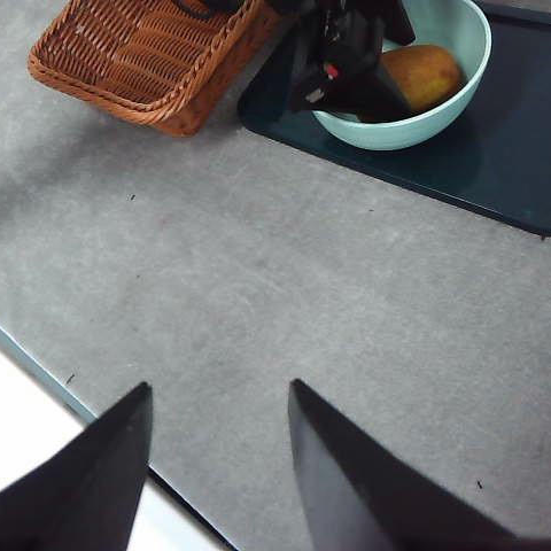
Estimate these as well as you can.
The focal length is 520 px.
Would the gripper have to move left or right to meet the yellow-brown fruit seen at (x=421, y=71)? Right.
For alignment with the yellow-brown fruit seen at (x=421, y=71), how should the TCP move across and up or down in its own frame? Right: 0.130 metres, then up: 0.072 metres.
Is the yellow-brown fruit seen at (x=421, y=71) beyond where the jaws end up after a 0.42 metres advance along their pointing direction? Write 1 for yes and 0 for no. 0
